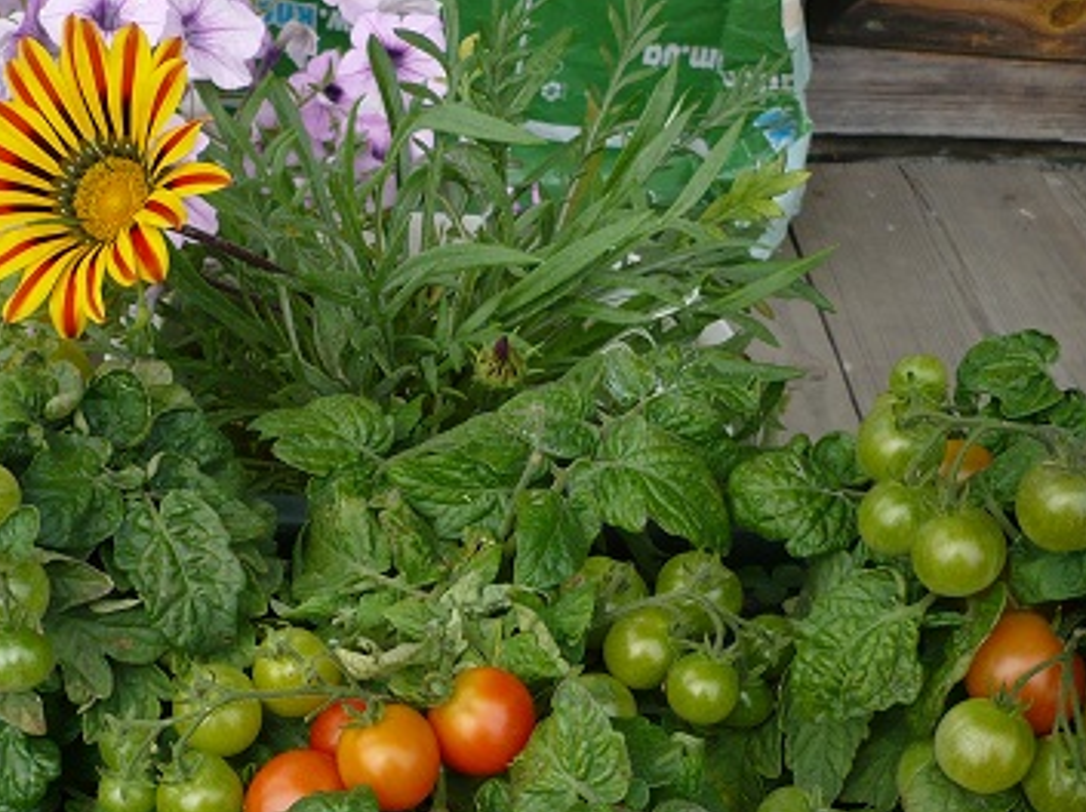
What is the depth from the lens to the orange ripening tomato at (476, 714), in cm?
79.1
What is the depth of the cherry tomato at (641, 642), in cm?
83.9
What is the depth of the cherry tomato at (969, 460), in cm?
81.5
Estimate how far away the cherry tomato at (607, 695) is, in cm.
81.5
